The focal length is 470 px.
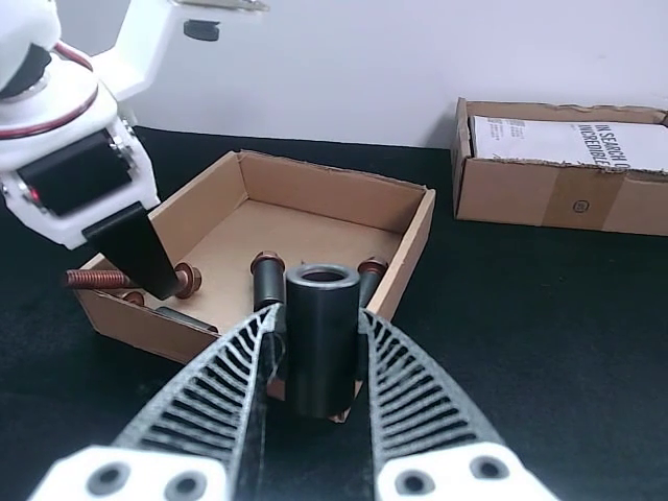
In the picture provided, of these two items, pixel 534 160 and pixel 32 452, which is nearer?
pixel 32 452

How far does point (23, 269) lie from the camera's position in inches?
12.39

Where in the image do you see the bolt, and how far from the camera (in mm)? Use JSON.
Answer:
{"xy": [104, 280], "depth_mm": 235}

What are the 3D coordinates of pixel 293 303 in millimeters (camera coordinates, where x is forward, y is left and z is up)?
(120, 9, -15)

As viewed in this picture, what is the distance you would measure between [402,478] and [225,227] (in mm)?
290

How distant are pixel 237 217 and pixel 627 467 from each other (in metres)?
0.275

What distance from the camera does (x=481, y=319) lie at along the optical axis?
27.3cm

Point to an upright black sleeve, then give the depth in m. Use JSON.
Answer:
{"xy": [321, 360], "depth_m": 0.120}

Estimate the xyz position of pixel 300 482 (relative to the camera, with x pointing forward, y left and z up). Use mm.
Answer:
(205, 13, -103)

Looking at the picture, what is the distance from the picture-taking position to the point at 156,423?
0.085 m

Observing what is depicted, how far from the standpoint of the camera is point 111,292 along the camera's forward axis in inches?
9.96

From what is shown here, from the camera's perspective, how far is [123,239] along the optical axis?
0.190 m

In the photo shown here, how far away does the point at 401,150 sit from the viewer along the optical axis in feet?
1.447

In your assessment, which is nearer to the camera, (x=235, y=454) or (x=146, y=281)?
(x=235, y=454)

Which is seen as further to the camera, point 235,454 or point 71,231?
point 71,231

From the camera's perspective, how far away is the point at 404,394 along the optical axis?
96 mm

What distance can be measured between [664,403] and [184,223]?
28.3 cm

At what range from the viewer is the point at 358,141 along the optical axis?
1.484 feet

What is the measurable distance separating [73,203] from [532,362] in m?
0.226
